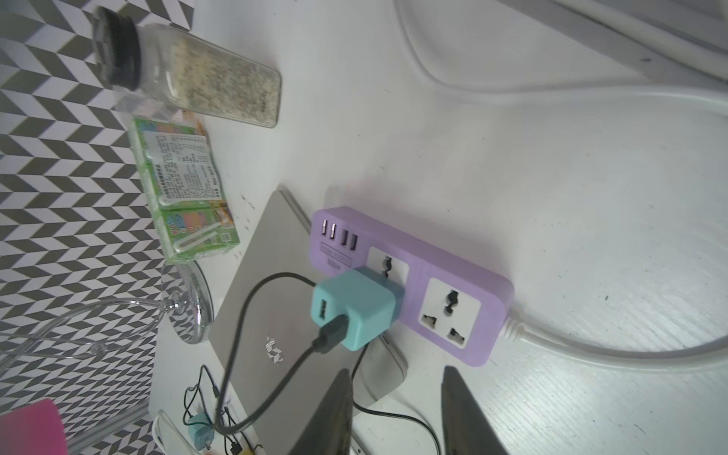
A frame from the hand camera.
Query: Roughly how far is the surface at 629,320 from the surface at 509,52 in the actual scene (metres)? Use a full sentence.
Result: distance from the surface at 629,320 to the surface at 509,52 is roughly 0.154 m
Query: In terms of depth, which comes first from the camera: the surface at 127,107 or the surface at 472,251? Use a full sentence.
Result: Of the surface at 127,107 and the surface at 472,251, the lower depth value goes to the surface at 472,251.
Query: Please give distance of the surface at 127,107 from the surface at 472,251. I need it in metres. Use a full sentence.
Result: The Euclidean distance from the surface at 127,107 to the surface at 472,251 measures 0.426 m.
Query: How far does the camera sit from the surface at 509,52 (metres)? Use a full sentence.
Result: Measured from the camera, the surface at 509,52 is 0.148 m away.
Query: From where the camera sits, does the surface at 629,320 lie nearer than the surface at 149,245?
Result: yes
Query: Distance of the surface at 205,327 from the lens (metres)? Use a full sentence.
Result: The range from the camera to the surface at 205,327 is 0.414 m.
